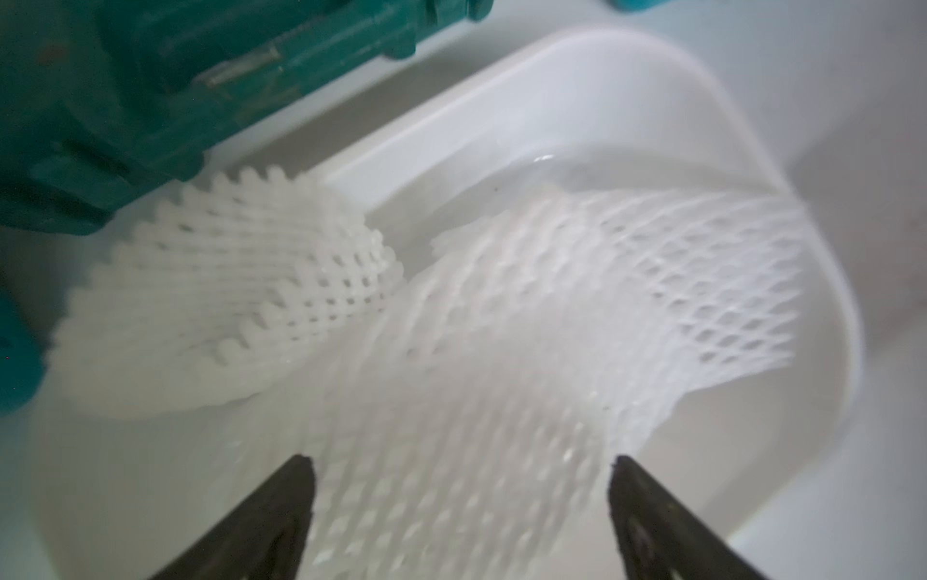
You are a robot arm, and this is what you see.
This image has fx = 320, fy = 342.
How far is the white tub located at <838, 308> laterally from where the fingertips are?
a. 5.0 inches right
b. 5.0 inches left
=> a.
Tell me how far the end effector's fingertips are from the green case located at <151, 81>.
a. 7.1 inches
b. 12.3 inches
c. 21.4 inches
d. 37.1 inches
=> a.
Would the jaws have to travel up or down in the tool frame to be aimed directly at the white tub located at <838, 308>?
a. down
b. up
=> b.
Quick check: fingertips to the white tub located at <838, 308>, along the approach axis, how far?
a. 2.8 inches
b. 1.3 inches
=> b.
